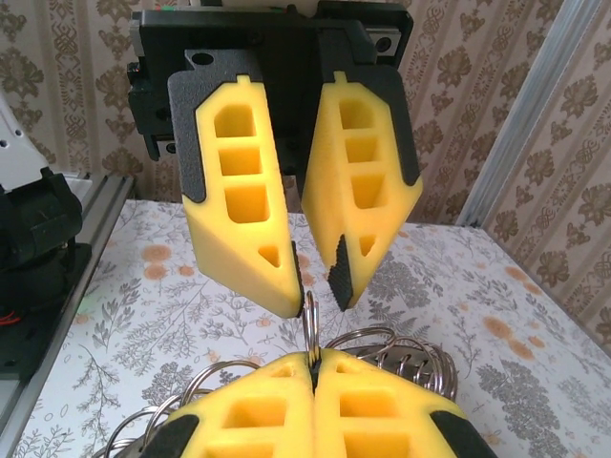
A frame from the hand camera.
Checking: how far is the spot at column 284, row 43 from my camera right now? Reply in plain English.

The spot at column 284, row 43 is at a depth of 4.8 in.

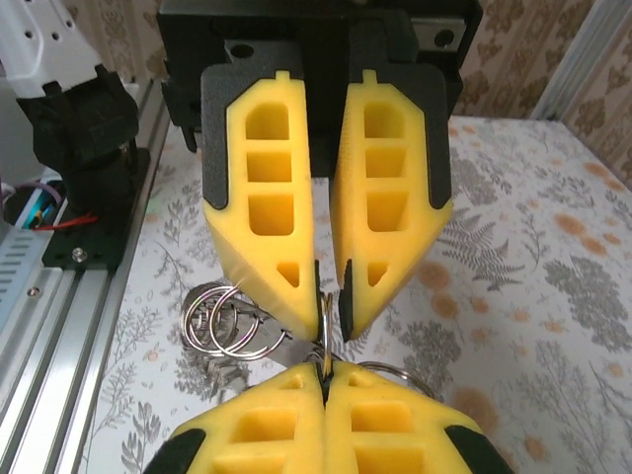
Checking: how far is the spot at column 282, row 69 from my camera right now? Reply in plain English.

The spot at column 282, row 69 is at a depth of 4.0 in.

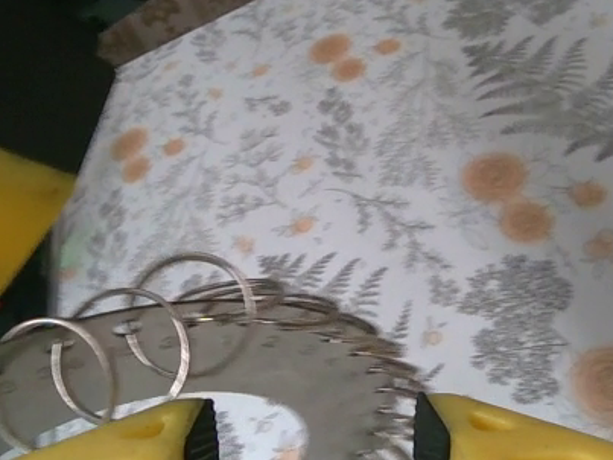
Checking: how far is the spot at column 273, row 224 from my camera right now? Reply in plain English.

The spot at column 273, row 224 is at a depth of 16.6 in.

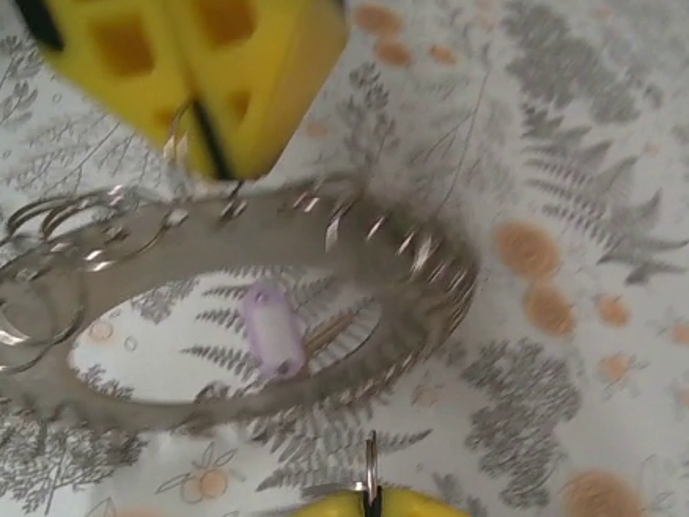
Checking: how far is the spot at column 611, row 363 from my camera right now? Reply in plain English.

The spot at column 611, row 363 is at a depth of 12.1 in.

